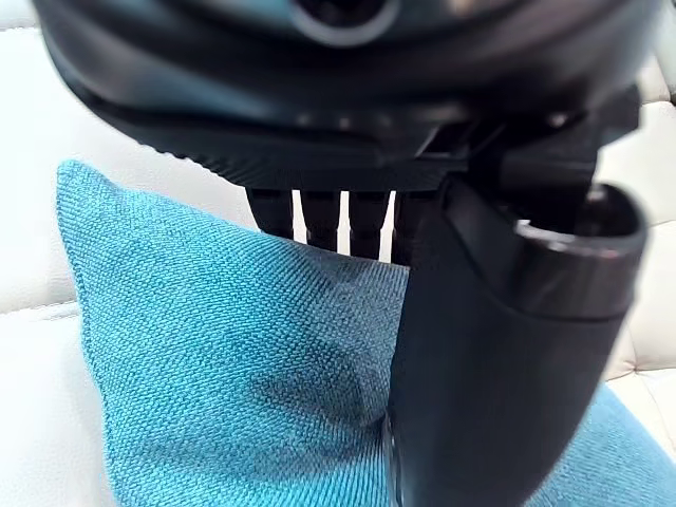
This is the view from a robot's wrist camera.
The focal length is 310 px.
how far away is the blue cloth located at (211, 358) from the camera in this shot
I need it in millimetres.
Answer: I'd estimate 96 mm.
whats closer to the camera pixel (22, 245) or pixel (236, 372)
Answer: The closer one is pixel (236, 372).
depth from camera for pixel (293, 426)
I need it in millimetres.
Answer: I'd estimate 93 mm.
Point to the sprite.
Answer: This photo doesn't show any sprite.
